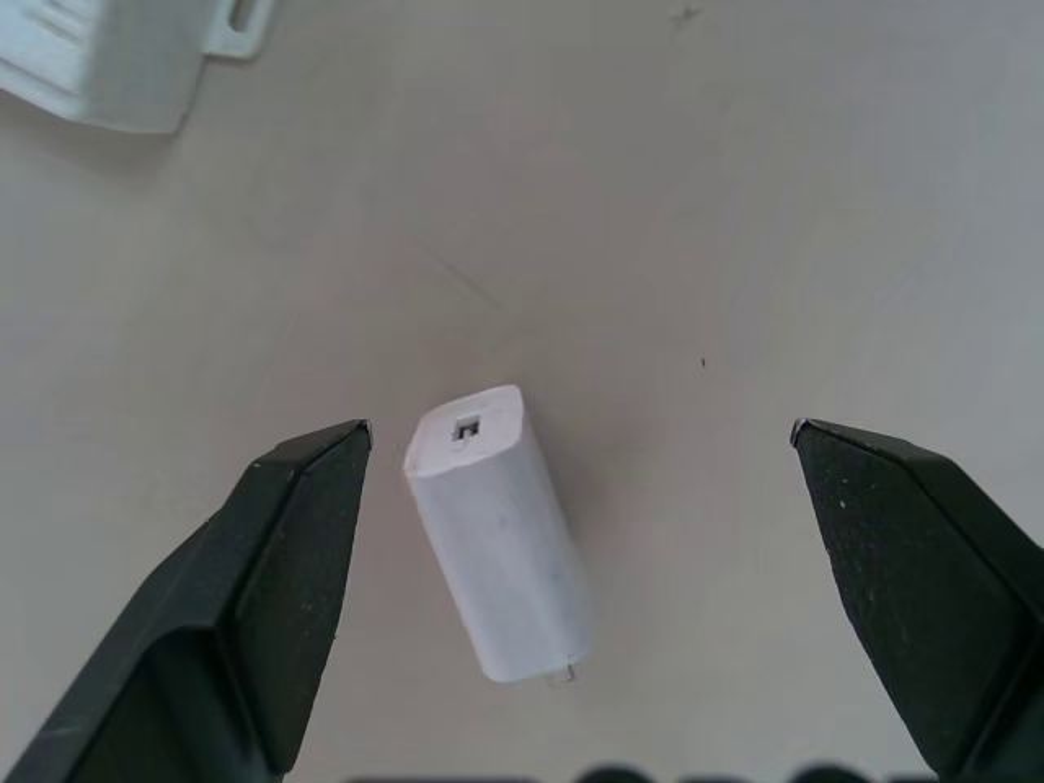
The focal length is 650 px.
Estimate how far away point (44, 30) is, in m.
0.092
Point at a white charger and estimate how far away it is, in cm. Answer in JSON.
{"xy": [477, 472], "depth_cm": 11.5}
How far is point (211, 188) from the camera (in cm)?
12.4
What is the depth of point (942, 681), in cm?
6.9
